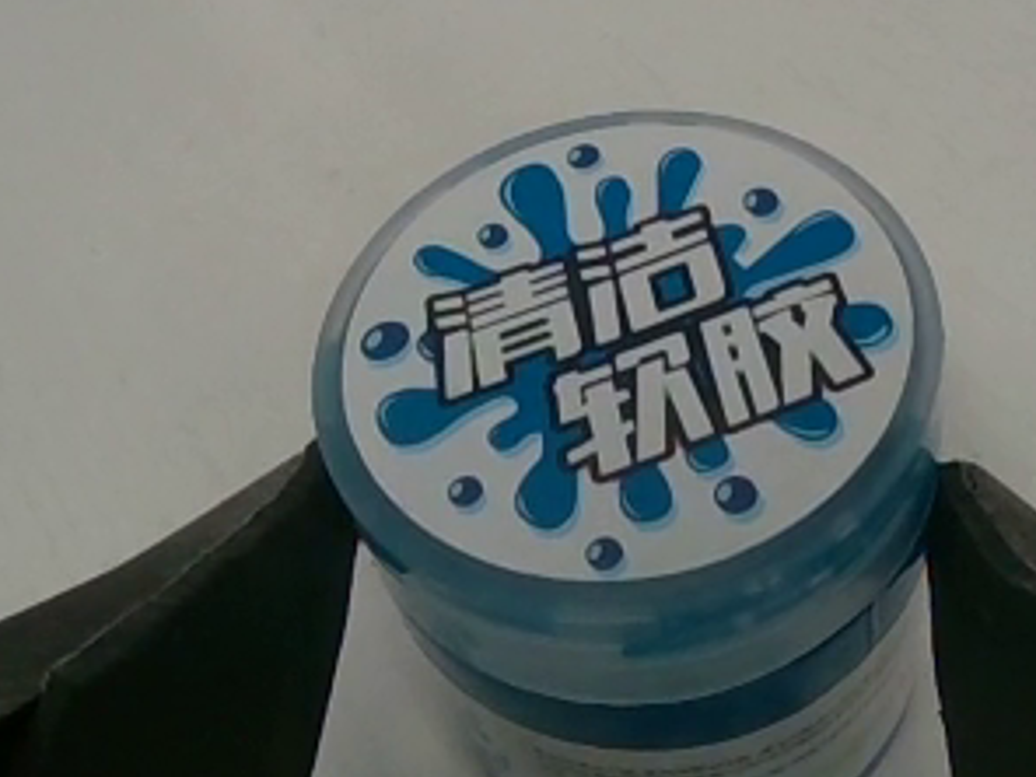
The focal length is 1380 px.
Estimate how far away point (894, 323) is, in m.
0.13
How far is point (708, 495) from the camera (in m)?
0.12
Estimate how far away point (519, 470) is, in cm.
12.3
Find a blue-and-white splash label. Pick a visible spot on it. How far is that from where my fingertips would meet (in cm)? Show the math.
Where the fingertips would meet: pixel (639, 495), depth ≈ 14.9 cm
Blue-and-white splash label: pixel (621, 358), depth ≈ 13.0 cm
Forward = object depth - fingertip depth = 13.0 - 14.9 = -1.9 cm
Right of the fingertips ≈ -0.1 cm
Down from the fingertips ≈ -1.5 cm
Straight-line distance = sqrt(forward^2 + right^2 + down^2) = sqrt((-1.9)^2 + (-0.1)^2 + (-1.5)^2) = 2.4 cm
